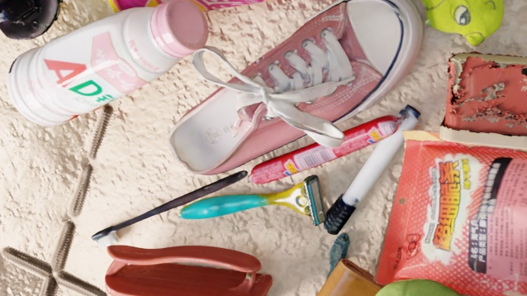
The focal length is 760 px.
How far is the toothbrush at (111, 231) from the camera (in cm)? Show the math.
Opposite edges: (96, 241), (247, 174)
Real size across the line of sight ≈ 14.4 cm
Apparent size = √((247 − 96)² + (241 − 174)²) = 165 px
Distance from the camera = focal length × real size / apparent size = 760 × 14.4 / 165 = 66.3 cm
